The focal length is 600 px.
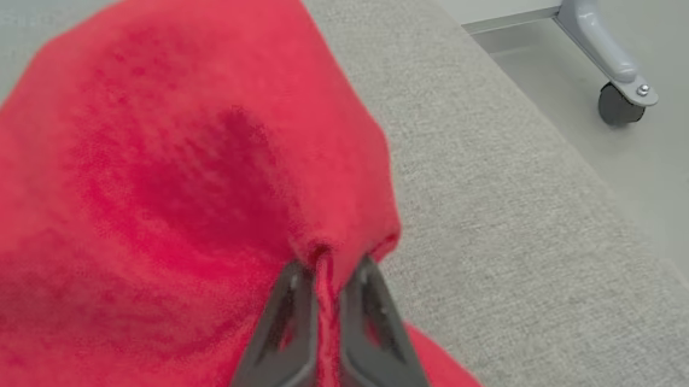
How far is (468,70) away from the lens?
13.03 inches

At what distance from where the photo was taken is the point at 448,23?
0.36 metres

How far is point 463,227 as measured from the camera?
9.92 inches

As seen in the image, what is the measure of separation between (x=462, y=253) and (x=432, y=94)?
0.324ft

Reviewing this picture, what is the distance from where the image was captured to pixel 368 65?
312 millimetres

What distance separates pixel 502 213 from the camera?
0.857 ft

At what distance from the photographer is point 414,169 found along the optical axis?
0.27 meters

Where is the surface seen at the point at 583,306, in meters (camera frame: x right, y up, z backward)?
(0.094, -0.045, -0.237)

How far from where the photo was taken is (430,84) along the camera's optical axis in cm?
31.3

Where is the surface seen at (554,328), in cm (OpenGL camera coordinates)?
(7.9, -5.1, -22.8)

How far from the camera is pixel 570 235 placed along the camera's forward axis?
0.26 meters

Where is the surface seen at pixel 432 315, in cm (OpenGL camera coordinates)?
(3.3, -4.6, -22.2)

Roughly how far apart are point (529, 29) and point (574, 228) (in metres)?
0.82

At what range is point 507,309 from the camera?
0.23m
